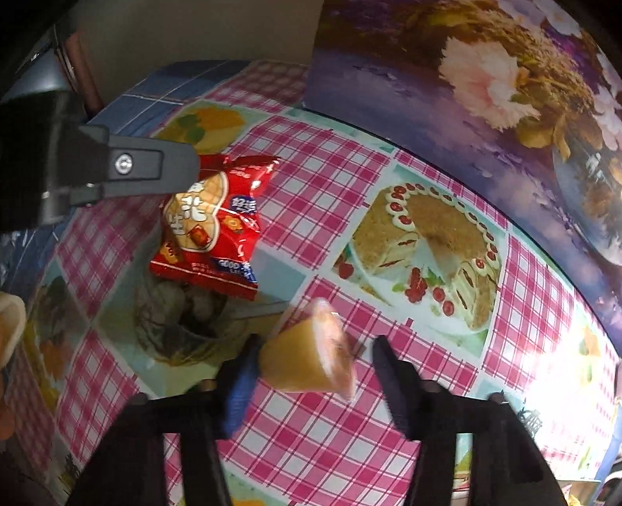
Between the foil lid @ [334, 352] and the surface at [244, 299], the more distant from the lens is the surface at [244, 299].
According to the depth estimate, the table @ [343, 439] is 99 mm from the camera.
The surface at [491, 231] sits 157 mm from the camera.
